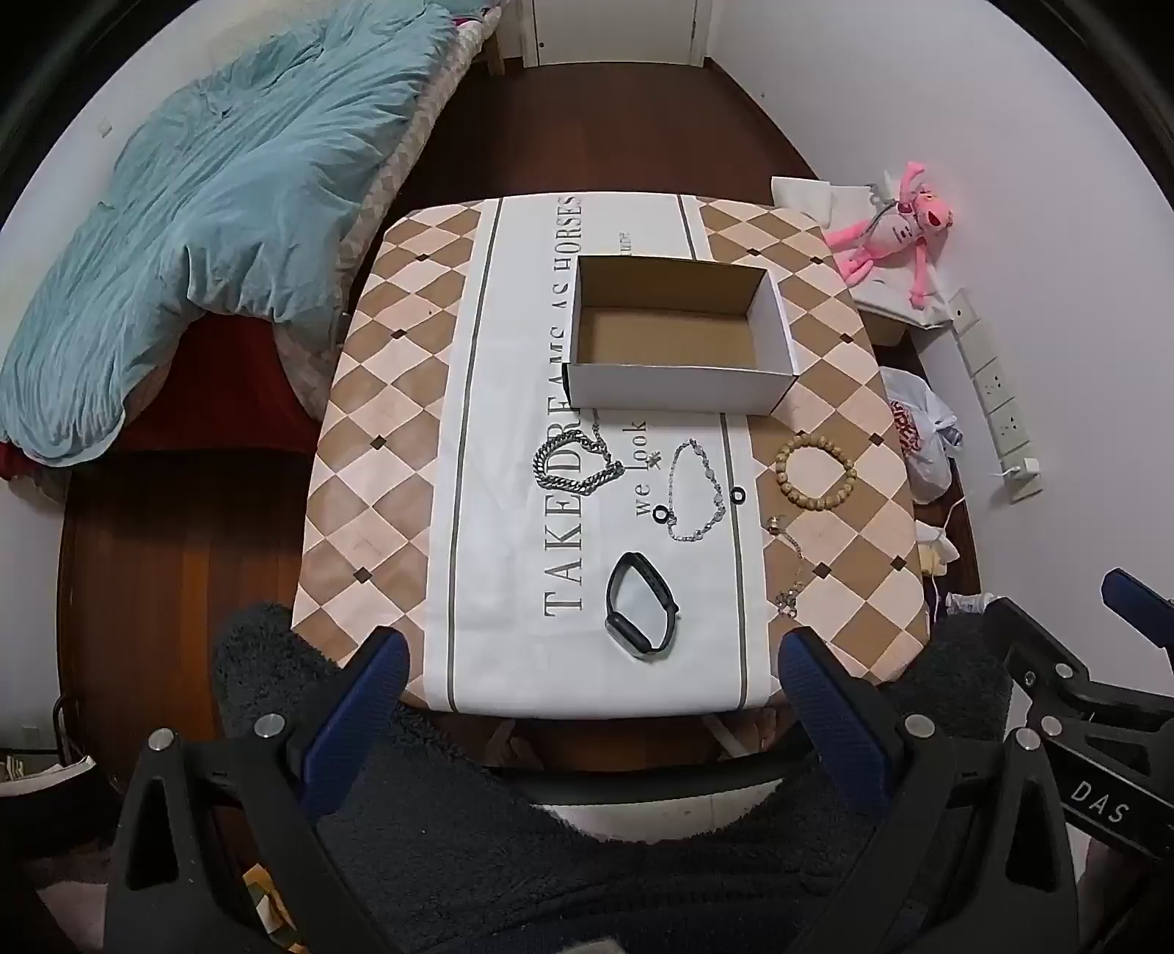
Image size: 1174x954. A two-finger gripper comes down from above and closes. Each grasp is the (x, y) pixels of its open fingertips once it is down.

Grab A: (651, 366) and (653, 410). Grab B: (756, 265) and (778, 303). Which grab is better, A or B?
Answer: A

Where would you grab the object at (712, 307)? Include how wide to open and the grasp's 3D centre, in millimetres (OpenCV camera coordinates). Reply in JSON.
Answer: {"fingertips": [[549, 358], [593, 352]], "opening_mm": 36, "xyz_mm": [-15, -115, 348]}

